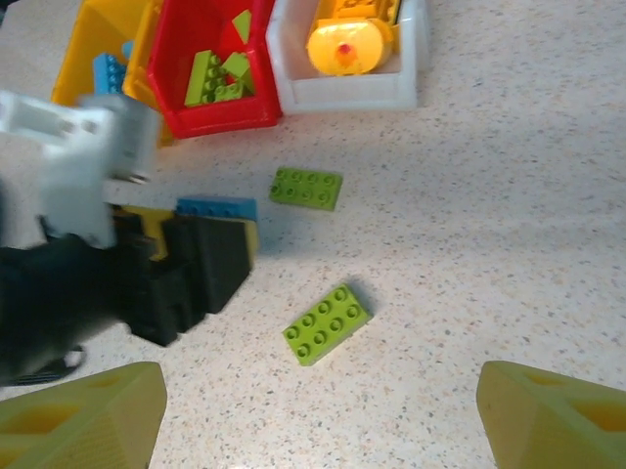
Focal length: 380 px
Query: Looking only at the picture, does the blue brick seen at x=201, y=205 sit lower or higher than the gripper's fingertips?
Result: higher
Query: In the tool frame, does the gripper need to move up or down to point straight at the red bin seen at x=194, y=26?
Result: up
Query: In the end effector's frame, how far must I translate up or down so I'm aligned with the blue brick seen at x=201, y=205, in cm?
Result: 3.1 cm down
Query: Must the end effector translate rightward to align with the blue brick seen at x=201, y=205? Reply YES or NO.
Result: NO
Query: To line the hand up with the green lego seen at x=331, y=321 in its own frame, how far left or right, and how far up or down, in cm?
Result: 1.0 cm right, 10.9 cm down
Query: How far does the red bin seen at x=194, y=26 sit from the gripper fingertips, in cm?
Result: about 42.8 cm
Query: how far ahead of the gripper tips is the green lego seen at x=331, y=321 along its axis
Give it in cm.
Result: about 15.9 cm
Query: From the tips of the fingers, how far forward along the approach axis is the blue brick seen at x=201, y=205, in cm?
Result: about 19.5 cm
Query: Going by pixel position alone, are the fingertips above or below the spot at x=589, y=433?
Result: above
